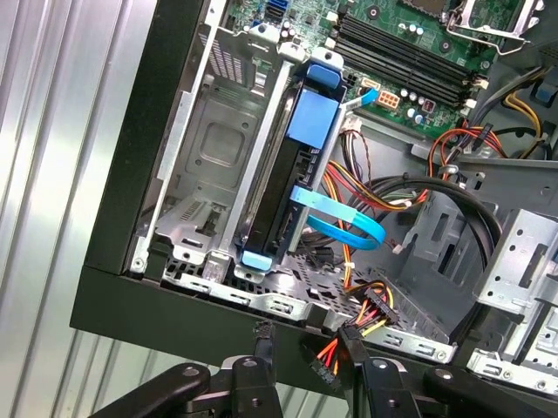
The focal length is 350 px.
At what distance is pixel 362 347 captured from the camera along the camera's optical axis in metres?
0.13

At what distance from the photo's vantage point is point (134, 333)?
0.18 metres

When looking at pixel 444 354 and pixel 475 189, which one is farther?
pixel 475 189

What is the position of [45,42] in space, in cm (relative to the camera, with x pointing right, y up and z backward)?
(-20.9, 15.4, -30.6)

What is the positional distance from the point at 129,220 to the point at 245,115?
193 mm

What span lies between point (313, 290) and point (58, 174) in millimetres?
265

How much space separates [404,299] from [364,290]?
11.0 centimetres

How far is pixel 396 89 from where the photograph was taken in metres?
0.33

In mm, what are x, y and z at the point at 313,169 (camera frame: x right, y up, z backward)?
(20, 26, -202)

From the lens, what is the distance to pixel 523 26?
0.30 m

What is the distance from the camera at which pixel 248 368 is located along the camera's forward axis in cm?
10.6

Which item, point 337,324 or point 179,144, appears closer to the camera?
point 179,144

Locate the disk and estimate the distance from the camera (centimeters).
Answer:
(277,175), 19.3 centimeters

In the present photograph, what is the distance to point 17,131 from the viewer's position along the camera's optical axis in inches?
12.50

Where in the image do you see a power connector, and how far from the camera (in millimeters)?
(381,306), 191 millimeters

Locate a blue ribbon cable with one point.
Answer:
[352, 236]

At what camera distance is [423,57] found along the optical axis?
0.32 metres

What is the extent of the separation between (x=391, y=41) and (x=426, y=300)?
237 mm

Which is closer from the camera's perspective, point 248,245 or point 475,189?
point 248,245

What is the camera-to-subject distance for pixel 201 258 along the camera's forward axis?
19.2cm
